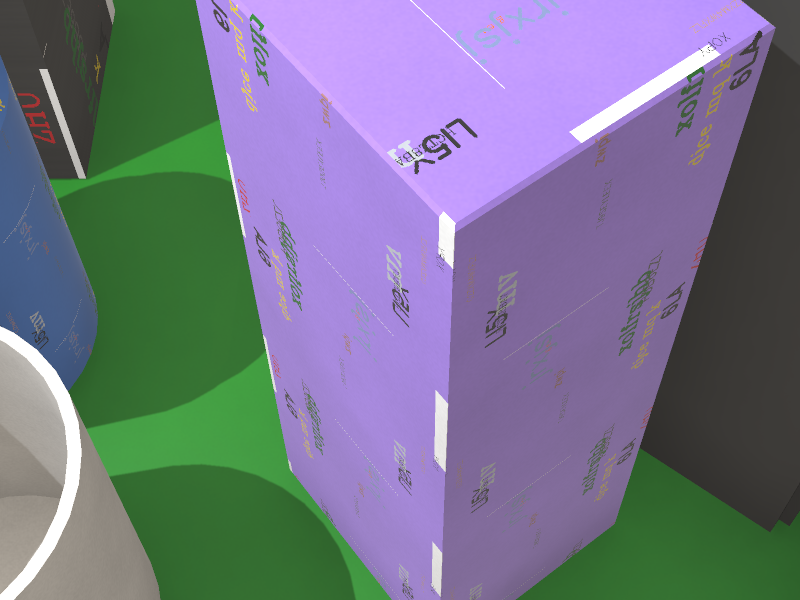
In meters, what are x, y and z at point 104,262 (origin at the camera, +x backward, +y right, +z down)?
(-0.431, -0.098, -0.012)

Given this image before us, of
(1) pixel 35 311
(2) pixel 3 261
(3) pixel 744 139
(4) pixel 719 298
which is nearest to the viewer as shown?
(3) pixel 744 139

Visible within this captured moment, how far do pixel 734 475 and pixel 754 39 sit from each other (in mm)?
190

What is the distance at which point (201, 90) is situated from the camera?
1.544 ft

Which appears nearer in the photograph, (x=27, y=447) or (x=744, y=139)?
(x=744, y=139)

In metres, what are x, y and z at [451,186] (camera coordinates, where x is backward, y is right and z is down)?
(-0.190, 0.007, -0.017)

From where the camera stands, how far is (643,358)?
0.934 ft

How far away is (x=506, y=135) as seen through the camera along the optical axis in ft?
0.639

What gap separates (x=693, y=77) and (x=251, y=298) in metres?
0.243

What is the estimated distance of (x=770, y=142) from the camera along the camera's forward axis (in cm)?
26.4

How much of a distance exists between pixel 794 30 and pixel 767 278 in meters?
0.073

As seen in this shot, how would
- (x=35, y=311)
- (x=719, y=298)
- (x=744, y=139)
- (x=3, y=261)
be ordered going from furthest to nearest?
1. (x=35, y=311)
2. (x=3, y=261)
3. (x=719, y=298)
4. (x=744, y=139)

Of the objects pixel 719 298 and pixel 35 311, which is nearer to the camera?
pixel 719 298

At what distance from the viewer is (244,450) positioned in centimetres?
39.4

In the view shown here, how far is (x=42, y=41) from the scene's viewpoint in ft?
1.302

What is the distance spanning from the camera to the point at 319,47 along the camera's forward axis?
0.672 feet

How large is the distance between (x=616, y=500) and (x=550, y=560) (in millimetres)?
25

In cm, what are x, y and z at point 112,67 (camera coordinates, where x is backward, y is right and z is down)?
(-47.7, -10.5, -8.5)

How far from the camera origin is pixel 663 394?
0.361 metres

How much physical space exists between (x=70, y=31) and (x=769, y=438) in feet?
0.838

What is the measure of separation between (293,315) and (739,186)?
0.330ft

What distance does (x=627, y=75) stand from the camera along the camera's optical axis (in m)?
0.201

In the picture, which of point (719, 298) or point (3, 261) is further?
point (3, 261)
